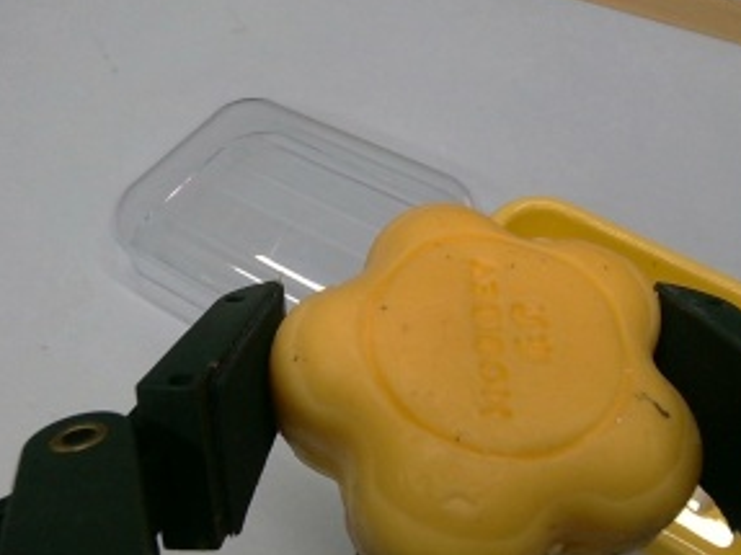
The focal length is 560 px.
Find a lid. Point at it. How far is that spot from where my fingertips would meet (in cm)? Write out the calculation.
Where the fingertips would meet: pixel (461, 331), depth ~ 11.2 cm
Lid: pixel (264, 202), depth ~ 24.6 cm
Ahead = object depth - fingertip depth = 24.6 - 11.2 = 13.4 cm
Right of the fingertips ~ -7.6 cm
Down from the fingertips ~ -4.9 cm
Total distance = sqrt(ahead**2 + right**2 + down**2) = sqrt(13.4**2 + (-7.6)**2 + (-4.9)**2) = 16.2 cm
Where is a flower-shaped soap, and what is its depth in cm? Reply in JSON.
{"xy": [489, 414], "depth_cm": 6.5}
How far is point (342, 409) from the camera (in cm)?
6.7
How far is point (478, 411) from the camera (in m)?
0.065
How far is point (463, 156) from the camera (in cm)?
26.1
